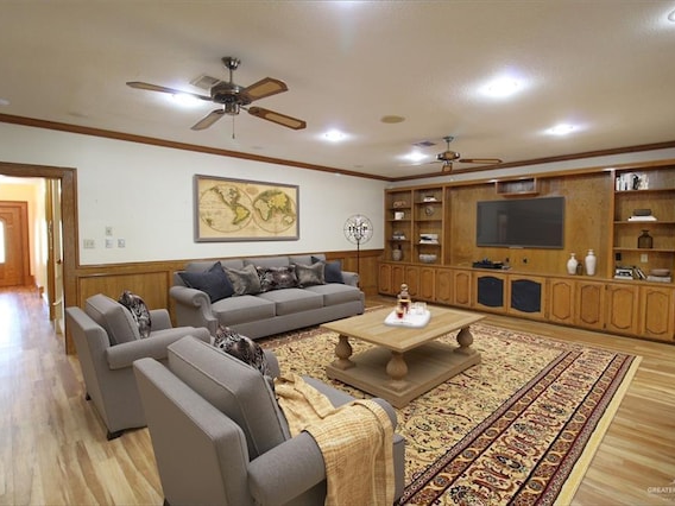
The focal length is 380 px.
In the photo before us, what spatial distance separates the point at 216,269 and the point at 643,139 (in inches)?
214

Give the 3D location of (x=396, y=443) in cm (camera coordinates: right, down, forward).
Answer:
(27, 88, 175)

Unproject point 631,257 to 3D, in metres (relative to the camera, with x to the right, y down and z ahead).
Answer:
(4.00, 0.06, 5.17)

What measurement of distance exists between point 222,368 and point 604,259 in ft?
18.8

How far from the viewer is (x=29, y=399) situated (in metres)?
2.95

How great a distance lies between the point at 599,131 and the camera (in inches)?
165

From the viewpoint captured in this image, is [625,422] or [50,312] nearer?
[625,422]

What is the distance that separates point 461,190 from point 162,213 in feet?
16.3

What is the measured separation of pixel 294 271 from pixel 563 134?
377 centimetres

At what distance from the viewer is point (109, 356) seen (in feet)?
7.75

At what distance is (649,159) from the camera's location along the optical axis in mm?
4905

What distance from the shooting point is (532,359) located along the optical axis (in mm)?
3886

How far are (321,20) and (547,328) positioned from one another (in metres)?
4.86

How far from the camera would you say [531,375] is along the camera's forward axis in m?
3.45

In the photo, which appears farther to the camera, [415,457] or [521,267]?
[521,267]

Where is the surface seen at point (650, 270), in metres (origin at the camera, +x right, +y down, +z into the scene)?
(4.13, 0.23, 5.02)

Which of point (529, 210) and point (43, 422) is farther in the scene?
point (529, 210)

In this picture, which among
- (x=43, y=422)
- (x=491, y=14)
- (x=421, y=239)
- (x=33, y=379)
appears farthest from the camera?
(x=421, y=239)

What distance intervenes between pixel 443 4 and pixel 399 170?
199 inches

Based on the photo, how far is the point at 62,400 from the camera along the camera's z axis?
2935mm

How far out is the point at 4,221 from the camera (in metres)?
8.96

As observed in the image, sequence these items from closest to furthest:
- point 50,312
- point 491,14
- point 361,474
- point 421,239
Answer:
1. point 361,474
2. point 491,14
3. point 50,312
4. point 421,239

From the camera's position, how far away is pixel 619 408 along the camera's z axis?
9.42ft
